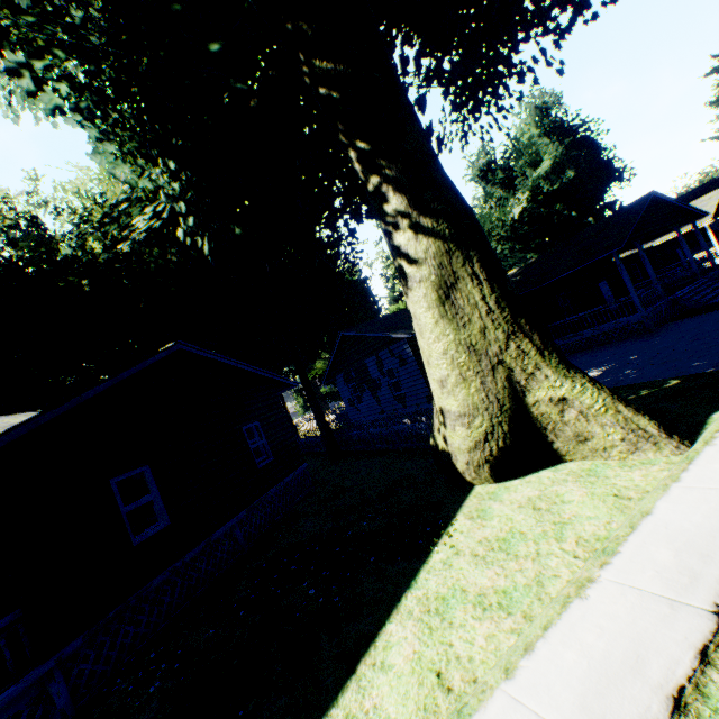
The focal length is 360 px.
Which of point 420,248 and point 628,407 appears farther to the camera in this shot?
point 420,248

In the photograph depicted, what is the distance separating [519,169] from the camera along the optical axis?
153 feet

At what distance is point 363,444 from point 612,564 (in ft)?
47.7

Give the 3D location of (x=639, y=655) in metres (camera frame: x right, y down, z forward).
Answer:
(2.51, 2.65, 3.22)

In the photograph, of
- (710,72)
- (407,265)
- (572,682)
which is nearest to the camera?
(572,682)

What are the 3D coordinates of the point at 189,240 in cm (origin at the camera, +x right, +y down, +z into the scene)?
(-564, -393, 1191)

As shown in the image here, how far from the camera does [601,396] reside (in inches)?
281

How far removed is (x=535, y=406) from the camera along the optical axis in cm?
790

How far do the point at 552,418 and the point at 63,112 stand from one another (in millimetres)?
17667

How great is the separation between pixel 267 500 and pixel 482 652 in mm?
10052

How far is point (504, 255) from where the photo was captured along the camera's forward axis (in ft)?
179

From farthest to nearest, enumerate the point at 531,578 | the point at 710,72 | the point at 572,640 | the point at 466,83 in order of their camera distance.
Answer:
the point at 710,72
the point at 466,83
the point at 531,578
the point at 572,640

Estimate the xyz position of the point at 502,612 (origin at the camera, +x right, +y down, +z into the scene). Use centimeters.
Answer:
(178, 315, 448)

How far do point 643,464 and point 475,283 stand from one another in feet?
15.8

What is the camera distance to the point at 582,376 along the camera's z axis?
295 inches

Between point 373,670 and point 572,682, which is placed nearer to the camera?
point 572,682

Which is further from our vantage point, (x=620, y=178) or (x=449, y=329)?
(x=620, y=178)

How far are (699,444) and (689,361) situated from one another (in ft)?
21.7

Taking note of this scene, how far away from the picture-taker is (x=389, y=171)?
9125mm

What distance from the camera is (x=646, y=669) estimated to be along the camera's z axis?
122 inches

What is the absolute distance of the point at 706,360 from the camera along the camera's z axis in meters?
10.4

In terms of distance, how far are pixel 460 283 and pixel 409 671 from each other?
730 centimetres

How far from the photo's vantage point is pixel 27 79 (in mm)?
11406
